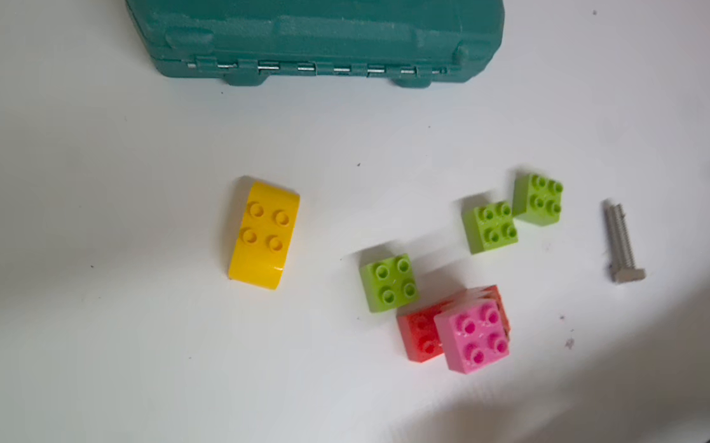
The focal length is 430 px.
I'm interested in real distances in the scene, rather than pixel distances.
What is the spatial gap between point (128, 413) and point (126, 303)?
0.059 m

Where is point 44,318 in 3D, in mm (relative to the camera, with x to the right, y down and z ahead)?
(-173, 52, 241)

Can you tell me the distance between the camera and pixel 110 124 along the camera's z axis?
0.895 feet

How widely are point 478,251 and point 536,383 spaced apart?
0.356 feet

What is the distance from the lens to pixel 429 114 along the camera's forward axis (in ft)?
1.114

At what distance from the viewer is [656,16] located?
43.9 centimetres

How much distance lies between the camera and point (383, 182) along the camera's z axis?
317 millimetres

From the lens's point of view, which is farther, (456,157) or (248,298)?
(456,157)

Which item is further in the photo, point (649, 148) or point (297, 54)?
point (649, 148)

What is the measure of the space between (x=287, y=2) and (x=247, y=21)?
0.027 m

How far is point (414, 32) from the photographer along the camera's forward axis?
28.8 cm

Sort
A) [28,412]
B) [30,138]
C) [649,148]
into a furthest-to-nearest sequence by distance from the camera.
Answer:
[649,148], [30,138], [28,412]

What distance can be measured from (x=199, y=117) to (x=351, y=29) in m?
0.111

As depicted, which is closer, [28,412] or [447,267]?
[28,412]

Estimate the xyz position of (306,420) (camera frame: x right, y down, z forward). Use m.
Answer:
(-0.031, 0.122, 0.267)

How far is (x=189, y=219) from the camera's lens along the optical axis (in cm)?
27.4

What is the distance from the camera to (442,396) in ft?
0.969

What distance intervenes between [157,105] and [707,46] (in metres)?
0.539

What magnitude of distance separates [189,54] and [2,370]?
7.57 inches

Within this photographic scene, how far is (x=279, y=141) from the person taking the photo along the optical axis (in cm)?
30.0

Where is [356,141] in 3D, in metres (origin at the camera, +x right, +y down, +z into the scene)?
(0.002, -0.053, 0.317)

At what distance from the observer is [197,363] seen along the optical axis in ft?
0.842

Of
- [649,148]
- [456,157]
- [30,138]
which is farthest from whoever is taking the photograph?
[649,148]
